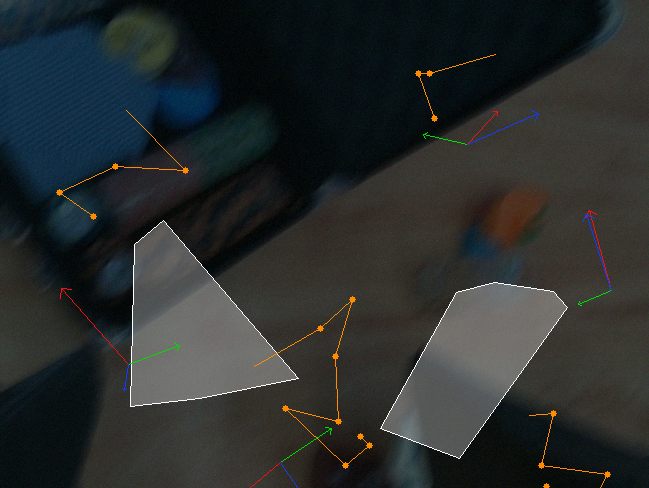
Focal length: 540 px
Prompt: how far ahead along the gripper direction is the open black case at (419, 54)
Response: Looks like 11.0 inches.

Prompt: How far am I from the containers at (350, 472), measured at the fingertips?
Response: Looks like 11.5 inches.

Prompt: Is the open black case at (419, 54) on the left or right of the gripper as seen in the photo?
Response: The open black case at (419, 54)? right.

